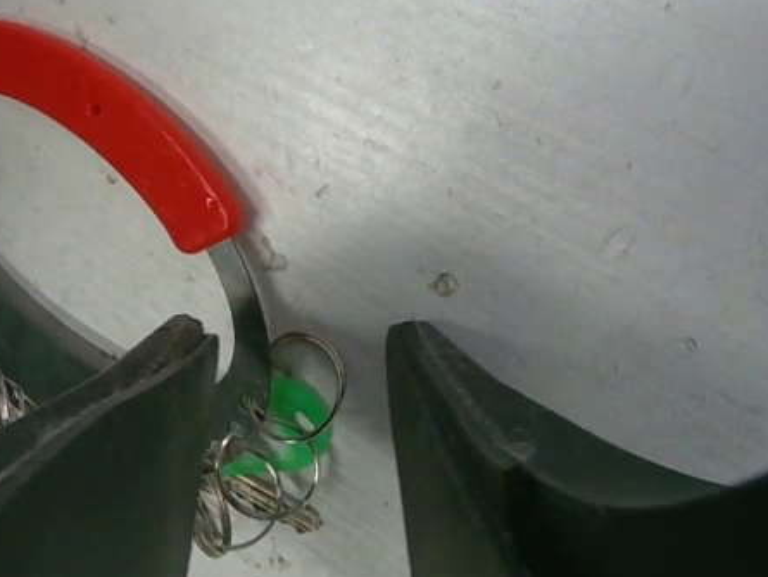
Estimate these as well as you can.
> The curved red segment at (37, 69) — how far ahead of the fingertips along the approach axis? In centimeters, please. Return JSON.
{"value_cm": 6}
> Left or right of the gripper: the curved red segment at (37, 69)? Return JSON.
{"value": "left"}
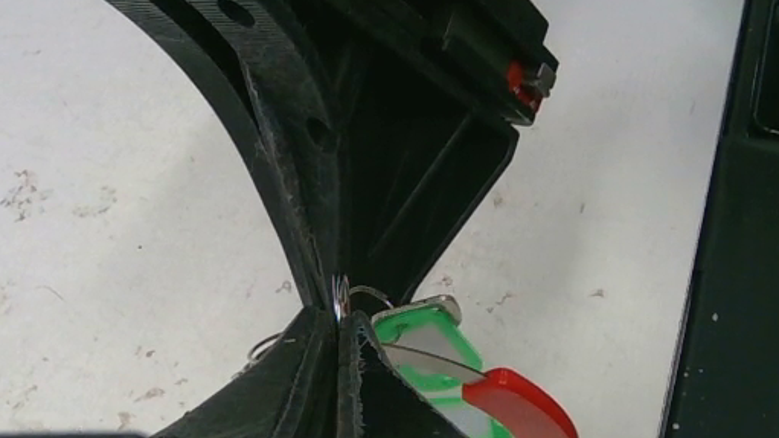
> Left or right of the gripper: the red segment at (503, 392)? Return JSON.
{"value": "right"}
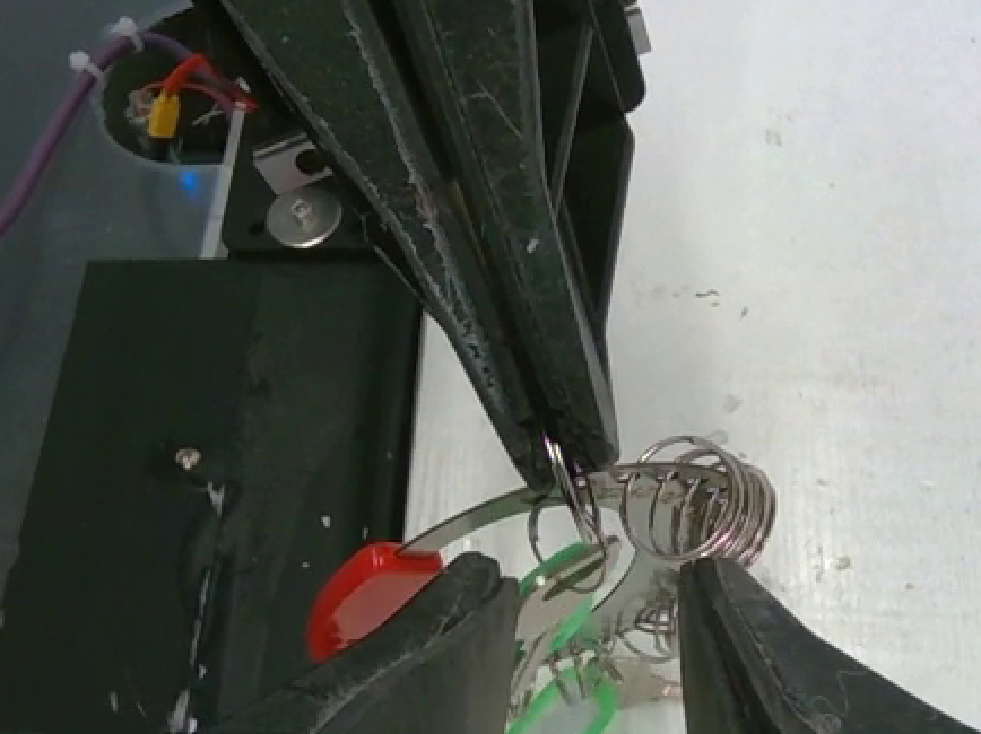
> Left or right of the gripper: the red segment at (383, 574)? Return JSON.
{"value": "left"}
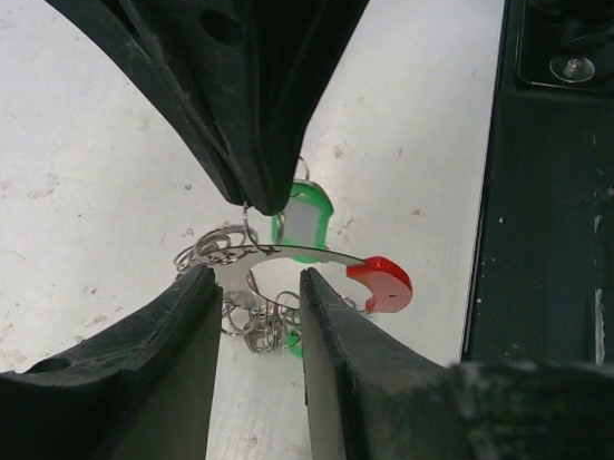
> Left or right of the gripper: the green tag at (300, 225)? Return JSON.
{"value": "right"}
